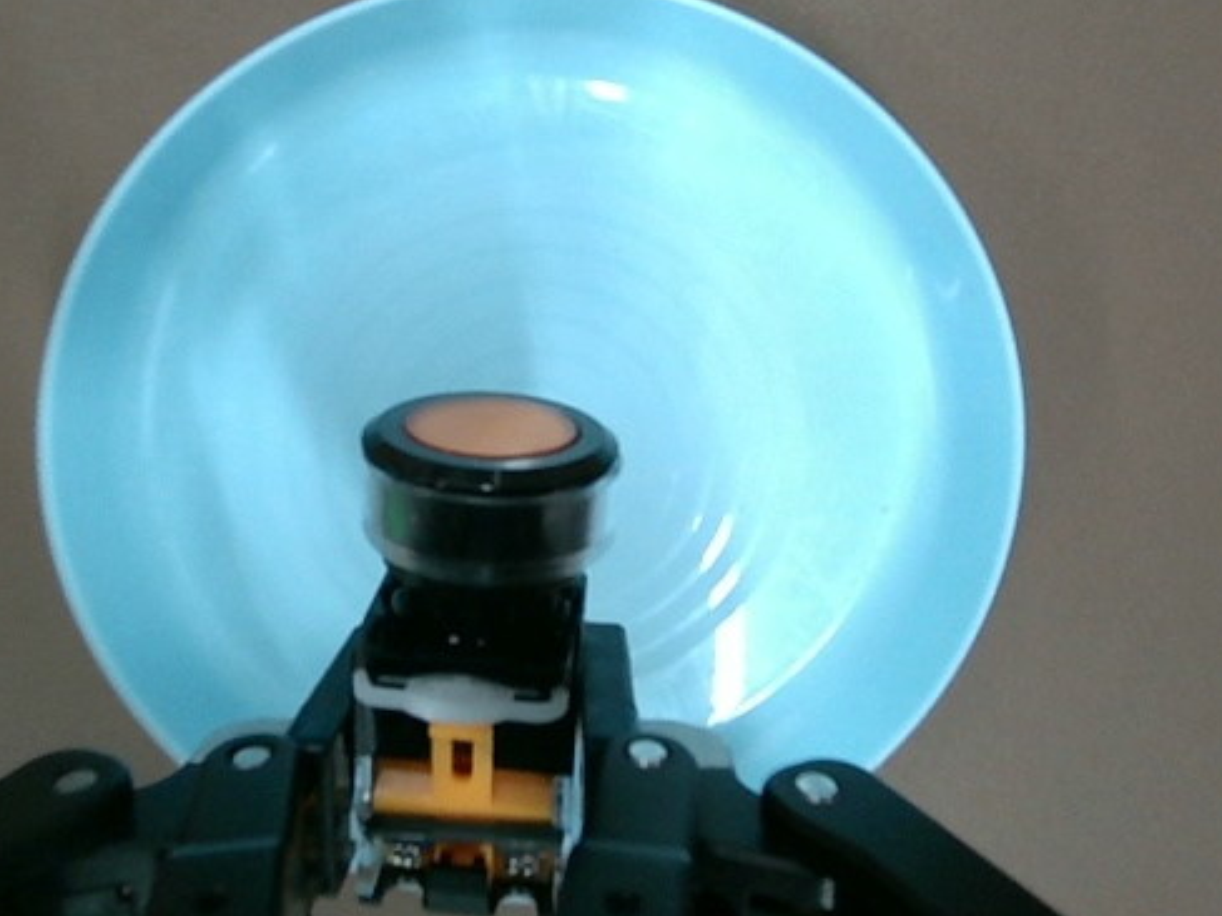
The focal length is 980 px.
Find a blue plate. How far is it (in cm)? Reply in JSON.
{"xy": [588, 191], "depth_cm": 18.8}
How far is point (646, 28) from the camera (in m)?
0.175
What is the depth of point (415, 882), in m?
0.129
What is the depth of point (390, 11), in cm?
16.9
